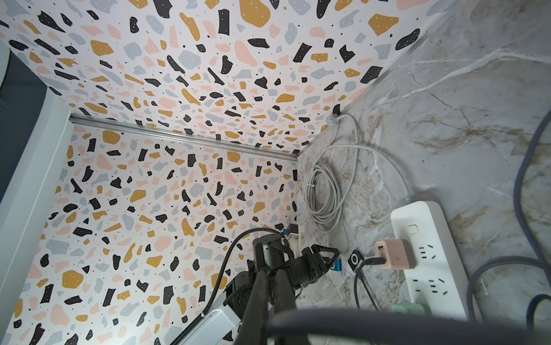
Query: I'd like to know the distance between point column 449, row 273 and point column 340, row 161.
Options: 51.2 cm | 35.8 cm
Result: 35.8 cm
Query: How far from the camera would you say point column 340, row 161 is?
Options: 13.0 cm | 27.5 cm | 58.0 cm | 122.5 cm
Result: 58.0 cm
Query: What is the direct line distance between point column 426, row 84 and point column 139, row 21?
Options: 160.3 cm | 60.3 cm | 98.3 cm
Result: 60.3 cm
Query: How far away from the viewer does point column 449, row 273 sit?
Options: 25.9 cm | 49.3 cm
Result: 25.9 cm
Query: Less than 79 cm from the camera: is that where point column 426, row 84 is?
Options: Yes | No
Result: Yes
Query: From the camera, how far is point column 227, row 319?
Options: 39.4 cm | 83.1 cm
Result: 39.4 cm
Query: Find the distance between point column 227, row 319 and point column 110, row 268.
Options: 36.4 cm | 95.8 cm | 59.0 cm | 155.5 cm
Result: 59.0 cm
Query: please estimate depth for point column 110, row 268
Options: 45.4 cm | 70.6 cm
Result: 70.6 cm
